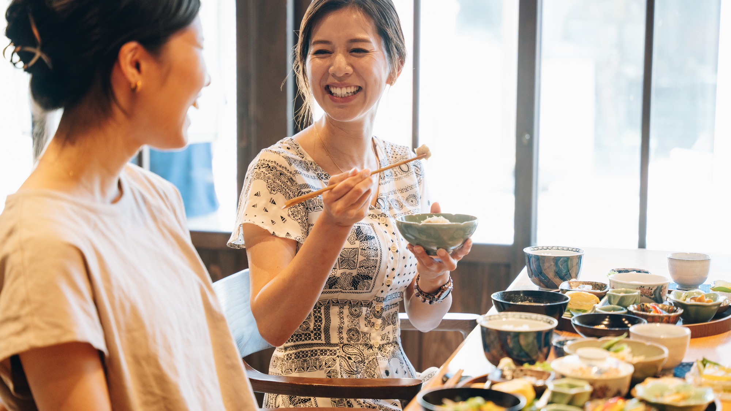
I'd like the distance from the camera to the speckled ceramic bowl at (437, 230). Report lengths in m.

1.239 m

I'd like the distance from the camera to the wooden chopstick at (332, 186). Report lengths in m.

1.254 m

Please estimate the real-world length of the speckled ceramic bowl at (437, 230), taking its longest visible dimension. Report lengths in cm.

11.2 cm

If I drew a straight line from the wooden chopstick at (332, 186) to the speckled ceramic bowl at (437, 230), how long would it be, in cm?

16.4 cm

